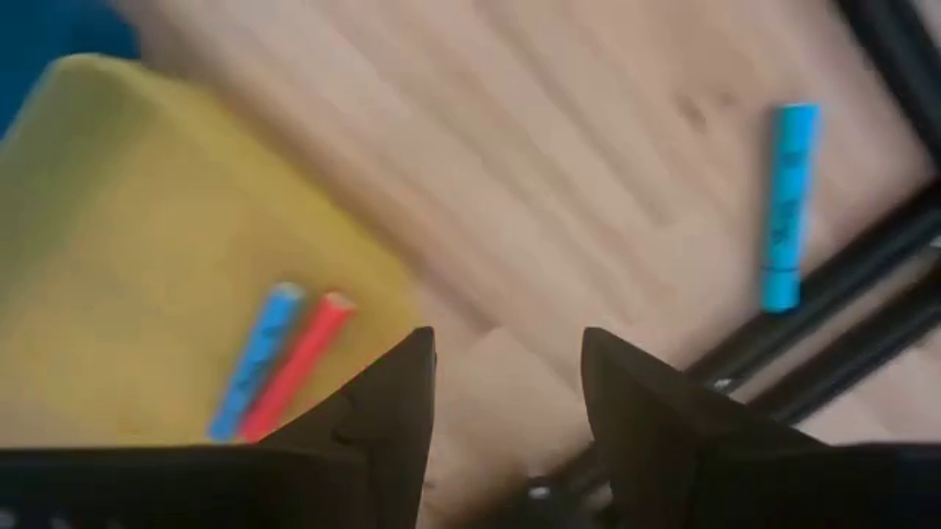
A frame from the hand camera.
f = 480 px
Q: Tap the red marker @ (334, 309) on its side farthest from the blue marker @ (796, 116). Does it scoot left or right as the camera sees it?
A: right
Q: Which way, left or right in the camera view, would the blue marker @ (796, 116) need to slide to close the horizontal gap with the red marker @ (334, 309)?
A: left
